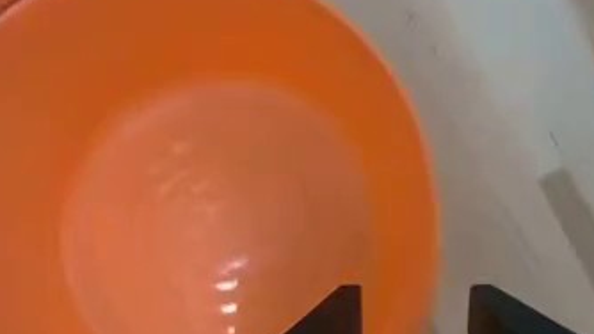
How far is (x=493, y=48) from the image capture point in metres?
0.160

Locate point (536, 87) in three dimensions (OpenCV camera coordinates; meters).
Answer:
(0.067, -0.022, 0.156)

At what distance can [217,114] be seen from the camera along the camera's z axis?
0.169 meters

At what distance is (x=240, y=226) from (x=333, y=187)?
0.092 feet

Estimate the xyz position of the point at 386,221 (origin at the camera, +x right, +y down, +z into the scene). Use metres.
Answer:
(0.023, 0.014, 0.147)

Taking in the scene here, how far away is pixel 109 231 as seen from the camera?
0.170m

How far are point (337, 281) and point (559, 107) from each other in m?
0.078

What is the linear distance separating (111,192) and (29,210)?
0.83 inches

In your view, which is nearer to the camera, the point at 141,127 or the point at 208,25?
the point at 208,25

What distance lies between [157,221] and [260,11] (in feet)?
0.221

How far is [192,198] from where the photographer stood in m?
0.167

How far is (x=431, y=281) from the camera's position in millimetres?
111

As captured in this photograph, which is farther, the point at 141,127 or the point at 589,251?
the point at 141,127

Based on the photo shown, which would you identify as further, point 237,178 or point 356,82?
point 237,178

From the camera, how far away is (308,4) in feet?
0.406

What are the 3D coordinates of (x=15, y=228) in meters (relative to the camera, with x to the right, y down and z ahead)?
(-0.073, 0.016, 0.158)

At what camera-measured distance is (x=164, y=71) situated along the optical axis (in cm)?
16.3

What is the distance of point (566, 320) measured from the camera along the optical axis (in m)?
0.146

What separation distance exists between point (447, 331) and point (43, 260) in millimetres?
112

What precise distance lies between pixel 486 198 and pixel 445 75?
3.7cm

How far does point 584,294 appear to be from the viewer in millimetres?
146
